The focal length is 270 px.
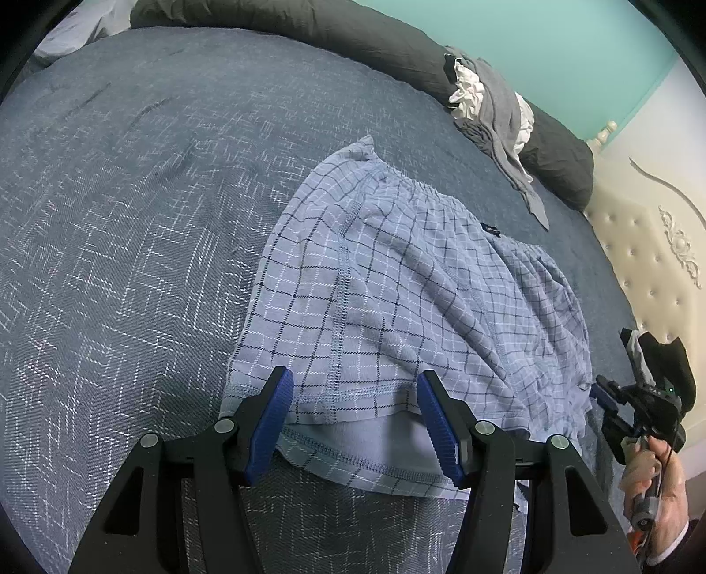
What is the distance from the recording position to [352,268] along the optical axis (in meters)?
0.138

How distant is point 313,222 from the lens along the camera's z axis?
144 millimetres

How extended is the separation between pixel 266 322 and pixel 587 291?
68.1cm

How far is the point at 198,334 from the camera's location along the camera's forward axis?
0.332ft

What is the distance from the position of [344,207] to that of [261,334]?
9.4 cm

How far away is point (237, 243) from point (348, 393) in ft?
0.298

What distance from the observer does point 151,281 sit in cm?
9.7

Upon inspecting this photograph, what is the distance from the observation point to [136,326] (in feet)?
0.285

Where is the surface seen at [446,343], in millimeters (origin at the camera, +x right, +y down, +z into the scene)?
(53, 24, 151)

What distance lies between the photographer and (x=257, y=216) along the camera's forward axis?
0.461 feet

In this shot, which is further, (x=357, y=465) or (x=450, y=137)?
(x=450, y=137)

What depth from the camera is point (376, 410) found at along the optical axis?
0.116 metres

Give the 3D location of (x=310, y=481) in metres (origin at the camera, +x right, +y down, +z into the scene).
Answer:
(-0.019, 0.078, 0.098)

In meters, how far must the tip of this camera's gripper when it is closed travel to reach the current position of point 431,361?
0.041

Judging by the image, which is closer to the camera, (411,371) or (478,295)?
(411,371)

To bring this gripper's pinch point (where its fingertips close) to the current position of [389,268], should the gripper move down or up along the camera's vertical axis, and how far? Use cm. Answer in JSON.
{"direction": "up", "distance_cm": 5.4}

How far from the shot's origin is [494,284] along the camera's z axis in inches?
8.21

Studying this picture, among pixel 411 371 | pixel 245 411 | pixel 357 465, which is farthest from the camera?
pixel 411 371

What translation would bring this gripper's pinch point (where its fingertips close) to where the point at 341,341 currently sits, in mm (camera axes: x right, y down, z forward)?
(-6, -17, -9)

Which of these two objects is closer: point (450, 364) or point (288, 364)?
point (288, 364)

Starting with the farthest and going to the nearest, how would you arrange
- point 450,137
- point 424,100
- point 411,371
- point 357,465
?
point 424,100 → point 450,137 → point 411,371 → point 357,465

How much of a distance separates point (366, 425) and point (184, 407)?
0.259 ft

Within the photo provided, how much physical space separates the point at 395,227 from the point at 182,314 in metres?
0.133

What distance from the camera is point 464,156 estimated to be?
0.429m

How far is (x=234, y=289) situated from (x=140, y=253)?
5.2 cm

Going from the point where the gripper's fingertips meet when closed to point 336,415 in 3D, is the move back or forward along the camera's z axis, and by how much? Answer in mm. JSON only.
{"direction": "back", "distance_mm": 21}

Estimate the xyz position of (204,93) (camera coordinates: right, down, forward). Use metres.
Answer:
(-0.155, -0.216, 0.188)
